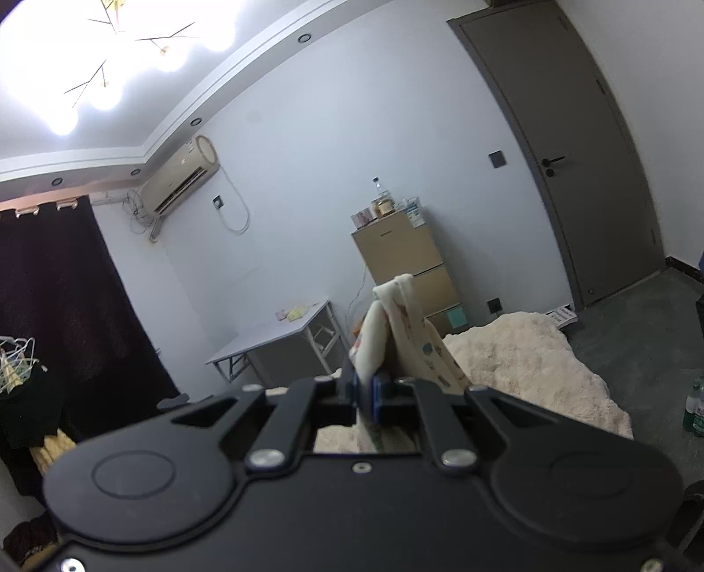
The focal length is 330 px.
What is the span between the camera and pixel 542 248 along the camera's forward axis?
6.687 ft

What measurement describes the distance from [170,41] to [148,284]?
211.4cm

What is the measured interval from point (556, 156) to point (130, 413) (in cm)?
348.6

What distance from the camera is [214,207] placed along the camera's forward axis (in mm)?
2573

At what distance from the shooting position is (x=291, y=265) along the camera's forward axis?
2.53 meters

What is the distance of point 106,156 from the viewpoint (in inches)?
77.16

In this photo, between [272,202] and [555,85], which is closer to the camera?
[555,85]

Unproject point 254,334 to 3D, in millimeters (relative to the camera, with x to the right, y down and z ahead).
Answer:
(-891, 372, 2539)

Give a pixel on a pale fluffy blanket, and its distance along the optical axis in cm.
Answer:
(528, 365), 78.5 cm

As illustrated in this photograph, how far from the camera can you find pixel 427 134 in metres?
2.01

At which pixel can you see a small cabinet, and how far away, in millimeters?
(409,264), 1818 millimeters

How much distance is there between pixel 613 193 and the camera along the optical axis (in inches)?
70.11

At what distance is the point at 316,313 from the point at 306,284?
366 millimetres

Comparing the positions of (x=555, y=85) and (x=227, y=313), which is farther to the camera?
(x=227, y=313)

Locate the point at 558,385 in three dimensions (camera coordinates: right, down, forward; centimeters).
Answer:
(47.5, 23.7, 67.9)

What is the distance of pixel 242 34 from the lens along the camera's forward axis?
5.516 ft

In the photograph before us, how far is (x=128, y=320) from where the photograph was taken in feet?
6.99

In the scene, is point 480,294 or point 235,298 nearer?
point 480,294

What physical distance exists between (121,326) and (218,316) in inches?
39.27

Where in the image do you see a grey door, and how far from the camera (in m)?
(572,154), 1.794 m
